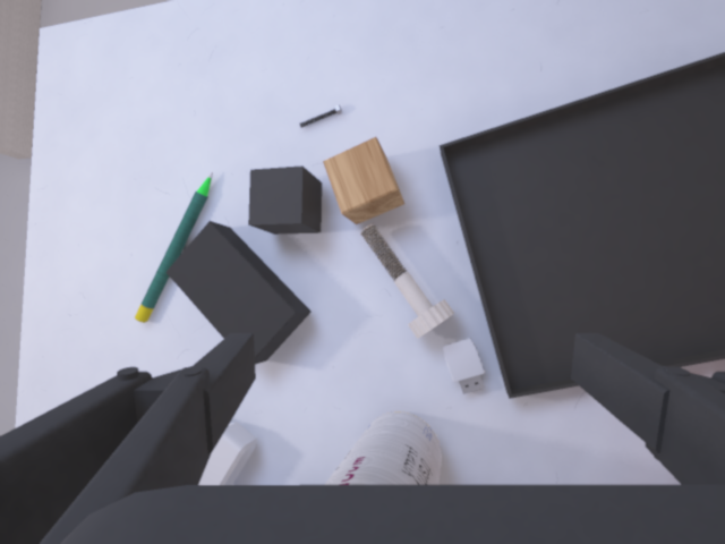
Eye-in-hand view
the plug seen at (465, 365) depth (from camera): 26 cm
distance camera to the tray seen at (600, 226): 25 cm
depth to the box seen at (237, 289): 28 cm
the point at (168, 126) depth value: 33 cm
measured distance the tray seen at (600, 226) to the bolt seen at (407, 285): 12 cm
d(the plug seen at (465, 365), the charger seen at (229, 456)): 17 cm
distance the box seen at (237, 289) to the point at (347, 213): 9 cm
